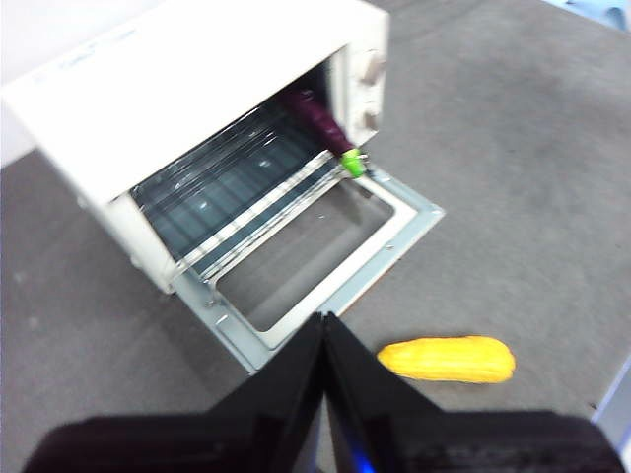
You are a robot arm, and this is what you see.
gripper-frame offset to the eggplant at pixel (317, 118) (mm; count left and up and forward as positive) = [7, 18, 431]
